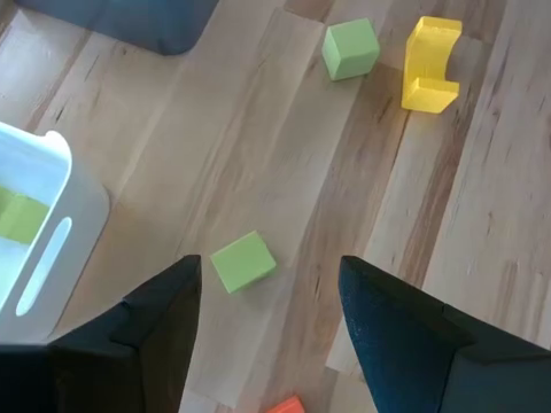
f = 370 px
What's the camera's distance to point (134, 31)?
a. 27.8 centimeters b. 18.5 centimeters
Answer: a.
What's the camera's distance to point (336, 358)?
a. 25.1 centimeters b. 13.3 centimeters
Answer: a.
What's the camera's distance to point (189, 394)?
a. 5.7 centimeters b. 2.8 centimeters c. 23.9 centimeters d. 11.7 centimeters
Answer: c.
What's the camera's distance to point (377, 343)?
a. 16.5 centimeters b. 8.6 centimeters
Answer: b.
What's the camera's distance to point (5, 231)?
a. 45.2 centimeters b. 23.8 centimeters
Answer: b.
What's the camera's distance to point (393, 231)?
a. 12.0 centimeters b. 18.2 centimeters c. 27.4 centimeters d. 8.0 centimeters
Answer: c.
